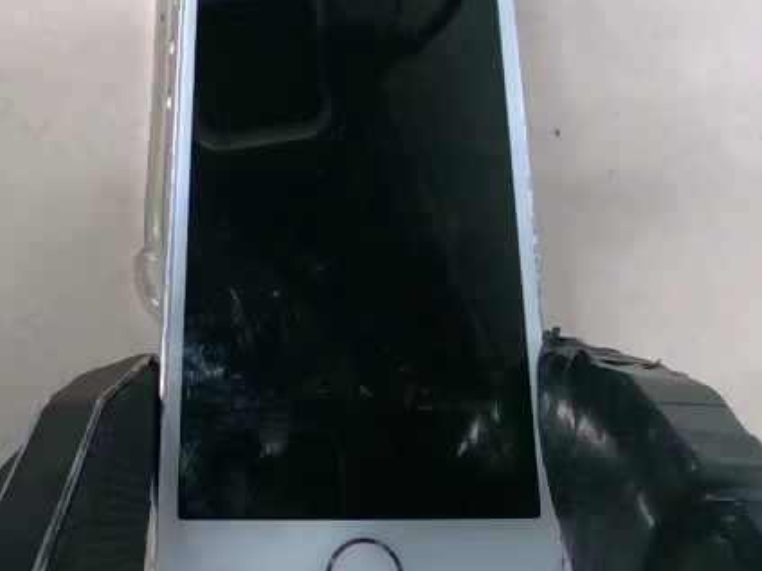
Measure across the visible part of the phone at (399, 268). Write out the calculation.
True size ≈ 5.2 cm
Edges: (168, 272), (534, 267)
Size in pixels = √((534 − 168)² + (272 − 267)²) = 366 px
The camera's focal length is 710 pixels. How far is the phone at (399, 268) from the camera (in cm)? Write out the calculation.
Distance from the camera = focal length × true size ÷ size in pixels = 710 × 5.2 ÷ 366 = 10.1 cm
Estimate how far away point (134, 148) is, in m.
0.118
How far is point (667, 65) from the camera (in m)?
0.130
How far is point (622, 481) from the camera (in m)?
0.074
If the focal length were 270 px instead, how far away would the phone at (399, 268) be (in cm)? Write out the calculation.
Distance from the camera = focal length × true size ÷ size in pixels = 270 × 5.2 ÷ 366 = 3.8 cm
